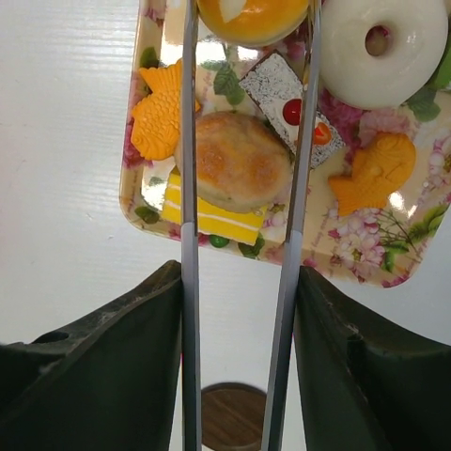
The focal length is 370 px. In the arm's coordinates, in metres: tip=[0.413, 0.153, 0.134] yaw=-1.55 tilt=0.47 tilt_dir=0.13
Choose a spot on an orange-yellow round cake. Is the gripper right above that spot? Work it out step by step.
Orange-yellow round cake: at (253, 14)
Where the gripper would land: (246, 214)
Offset right in the image ~ 0.002 m
Offset up in the image ~ 0.096 m
Image right, in the arm's axes = (cos(yaw), sin(yaw)) = (cos(-1.55), sin(-1.55)) = (0.021, -1.000)
Image up, in the arm's axes = (-sin(yaw), cos(yaw)) = (1.000, 0.021)
Move = offset right * image right + offset up * image up = 0.002 * (0.021, -1.000) + 0.096 * (1.000, 0.021) = (0.096, 0.000) m
New position = tip + move = (0.413, 0.153) + (0.096, 0.000) = (0.509, 0.153) m
Length of the move = sqrt(0.096**2 + 0.000**2) = 0.096 m
Lined up (within 0.02 m)? 0.096 >= 0.02, so no
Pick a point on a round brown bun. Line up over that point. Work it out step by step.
Round brown bun: at (239, 162)
Where the gripper would land: (246, 214)
Offset right in the image ~ -0.004 m
Offset up in the image ~ 0.028 m
Image right, in the arm's axes = (cos(yaw), sin(yaw)) = (cos(-1.55), sin(-1.55)) = (0.021, -1.000)
Image up, in the arm's axes = (-sin(yaw), cos(yaw)) = (1.000, 0.021)
Move = offset right * image right + offset up * image up = -0.004 * (0.021, -1.000) + 0.028 * (1.000, 0.021) = (0.028, 0.005) m
New position = tip + move = (0.413, 0.153) + (0.028, 0.005) = (0.441, 0.158) m
Length of the move = sqrt(0.028**2 + 0.005**2) = 0.028 m
Already lined up (within 0.02 m)? 0.028 >= 0.02, so no
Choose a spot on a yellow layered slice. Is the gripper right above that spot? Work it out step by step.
Yellow layered slice: at (215, 221)
Where the gripper would land: (246, 214)
Offset right in the image ~ -0.021 m
Offset up in the image ~ -0.017 m
Image right, in the arm's axes = (cos(yaw), sin(yaw)) = (cos(-1.55), sin(-1.55)) = (0.021, -1.000)
Image up, in the arm's axes = (-sin(yaw), cos(yaw)) = (1.000, 0.021)
Move = offset right * image right + offset up * image up = -0.021 * (0.021, -1.000) + (-0.017) * (1.000, 0.021) = (-0.017, 0.021) m
New position = tip + move = (0.413, 0.153) + (-0.017, 0.021) = (0.396, 0.174) m
Length of the move = sqrt((-0.017)**2 + 0.021**2) = 0.027 m
Lined up (within 0.02 m)? 0.027 >= 0.02, so no
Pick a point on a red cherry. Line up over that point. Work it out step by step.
Red cherry: at (291, 113)
Where the gripper would land: (246, 214)
Offset right in the image ~ 0.022 m
Offset up in the image ~ 0.053 m
Image right, in the arm's axes = (cos(yaw), sin(yaw)) = (cos(-1.55), sin(-1.55)) = (0.021, -1.000)
Image up, in the arm's axes = (-sin(yaw), cos(yaw)) = (1.000, 0.021)
Move = offset right * image right + offset up * image up = 0.022 * (0.021, -1.000) + 0.053 * (1.000, 0.021) = (0.053, -0.021) m
New position = tip + move = (0.413, 0.153) + (0.053, -0.021) = (0.466, 0.132) m
Length of the move = sqrt(0.053**2 + (-0.021)**2) = 0.057 m
Already lined up (within 0.02 m)? 0.057 >= 0.02, so no
